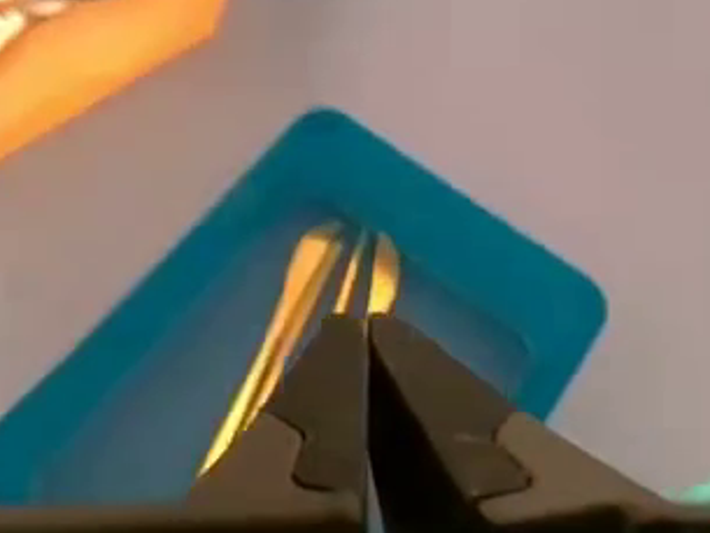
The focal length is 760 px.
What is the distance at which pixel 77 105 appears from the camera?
1.470 feet

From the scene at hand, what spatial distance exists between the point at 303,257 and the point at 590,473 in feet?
1.23

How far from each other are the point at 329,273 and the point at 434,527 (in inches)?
14.31

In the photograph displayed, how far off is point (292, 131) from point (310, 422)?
33.9 cm

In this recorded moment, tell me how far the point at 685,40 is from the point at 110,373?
488mm

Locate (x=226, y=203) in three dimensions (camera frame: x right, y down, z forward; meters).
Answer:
(-0.065, -0.032, 0.376)

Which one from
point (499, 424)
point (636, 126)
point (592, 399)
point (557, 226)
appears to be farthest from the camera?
point (636, 126)

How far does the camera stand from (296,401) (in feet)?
0.25

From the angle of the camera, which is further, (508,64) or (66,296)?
(508,64)

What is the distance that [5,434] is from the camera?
30.9 cm

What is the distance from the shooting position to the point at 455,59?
535 mm

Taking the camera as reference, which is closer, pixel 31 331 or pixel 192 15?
pixel 31 331

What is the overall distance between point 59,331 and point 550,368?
0.26 meters

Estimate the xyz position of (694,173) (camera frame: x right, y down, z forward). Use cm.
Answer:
(22.7, -6.4, 52.9)

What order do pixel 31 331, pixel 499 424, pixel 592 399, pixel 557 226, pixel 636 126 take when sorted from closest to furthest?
pixel 499 424 < pixel 31 331 < pixel 592 399 < pixel 557 226 < pixel 636 126

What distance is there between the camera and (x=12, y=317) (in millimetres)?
391

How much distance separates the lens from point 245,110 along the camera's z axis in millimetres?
480

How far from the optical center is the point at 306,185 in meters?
0.45

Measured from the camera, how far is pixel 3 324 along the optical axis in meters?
0.39

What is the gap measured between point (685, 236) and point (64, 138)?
398mm

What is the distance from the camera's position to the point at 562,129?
0.53 metres

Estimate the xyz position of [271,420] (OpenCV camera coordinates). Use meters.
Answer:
(-0.008, 0.015, 0.072)

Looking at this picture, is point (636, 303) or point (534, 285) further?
point (636, 303)
